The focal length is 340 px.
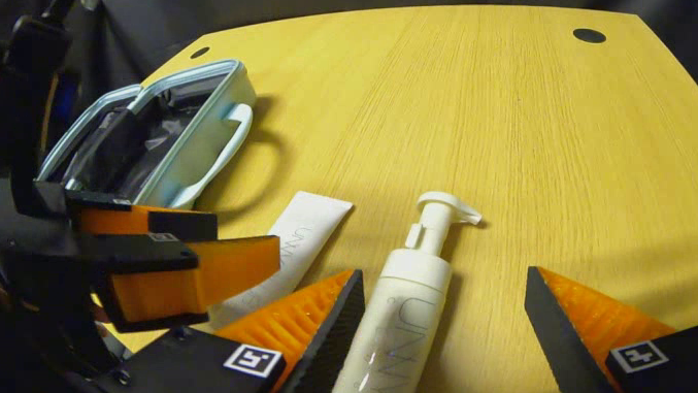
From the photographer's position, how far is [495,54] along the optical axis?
1.327 ft

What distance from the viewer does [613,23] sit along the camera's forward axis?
0.375 metres

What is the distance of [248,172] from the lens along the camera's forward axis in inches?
15.12

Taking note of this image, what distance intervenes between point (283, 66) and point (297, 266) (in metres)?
0.420

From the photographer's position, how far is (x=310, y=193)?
0.334 metres

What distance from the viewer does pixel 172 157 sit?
0.317 meters

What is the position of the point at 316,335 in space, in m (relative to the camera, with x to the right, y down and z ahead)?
(-0.015, 0.056, 0.109)

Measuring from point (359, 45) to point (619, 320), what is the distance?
0.565m

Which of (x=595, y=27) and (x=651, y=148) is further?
(x=595, y=27)

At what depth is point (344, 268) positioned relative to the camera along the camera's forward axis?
0.899ft

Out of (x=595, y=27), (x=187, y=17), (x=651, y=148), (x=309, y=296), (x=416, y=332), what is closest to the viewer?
(x=309, y=296)

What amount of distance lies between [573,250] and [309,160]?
0.282 m

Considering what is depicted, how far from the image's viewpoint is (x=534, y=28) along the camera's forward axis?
0.425 m

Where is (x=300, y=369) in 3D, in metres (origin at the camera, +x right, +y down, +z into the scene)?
(-0.019, 0.060, 0.089)

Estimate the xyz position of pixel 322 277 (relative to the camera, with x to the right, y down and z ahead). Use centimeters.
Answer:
(-2.6, 7.8, 27.5)

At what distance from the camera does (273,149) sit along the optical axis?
0.398 m

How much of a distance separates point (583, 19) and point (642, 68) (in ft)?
0.680

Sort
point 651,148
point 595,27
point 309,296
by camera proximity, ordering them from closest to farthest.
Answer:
1. point 309,296
2. point 651,148
3. point 595,27

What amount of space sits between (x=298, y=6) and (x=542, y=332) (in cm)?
84.7

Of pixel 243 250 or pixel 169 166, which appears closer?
pixel 243 250

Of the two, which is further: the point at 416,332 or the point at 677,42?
the point at 677,42

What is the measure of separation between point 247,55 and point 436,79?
0.440 metres

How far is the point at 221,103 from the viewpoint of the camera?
14.16 inches
